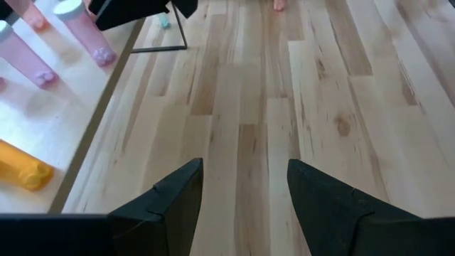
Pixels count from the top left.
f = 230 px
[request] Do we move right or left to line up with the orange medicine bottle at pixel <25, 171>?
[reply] Left!
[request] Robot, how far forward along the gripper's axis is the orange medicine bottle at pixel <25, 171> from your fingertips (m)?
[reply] 0.050 m from the fingertips.
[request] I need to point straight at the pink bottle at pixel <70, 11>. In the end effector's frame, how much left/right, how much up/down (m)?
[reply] Go 0.157 m left and 0.087 m up.
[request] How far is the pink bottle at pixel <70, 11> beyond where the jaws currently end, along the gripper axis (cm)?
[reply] Close to 13.6 cm.
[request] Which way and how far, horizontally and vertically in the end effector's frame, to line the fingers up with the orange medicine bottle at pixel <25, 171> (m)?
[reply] Move 0.160 m left and 0.031 m down.
